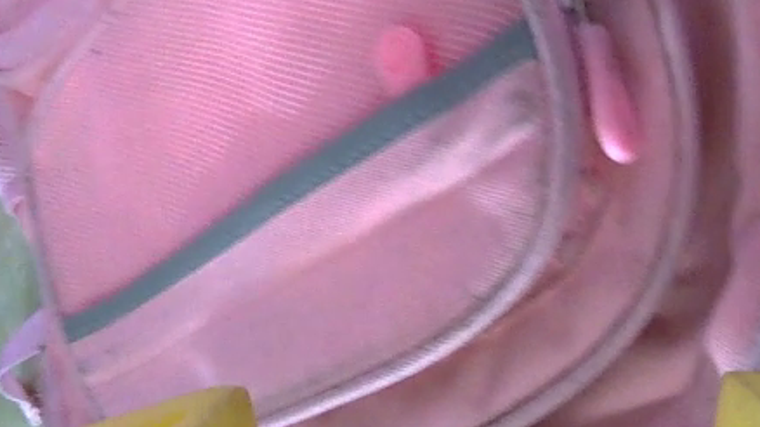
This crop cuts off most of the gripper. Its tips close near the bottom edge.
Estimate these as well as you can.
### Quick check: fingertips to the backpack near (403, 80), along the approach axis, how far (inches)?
3.4 inches

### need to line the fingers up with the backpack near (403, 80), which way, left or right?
Left

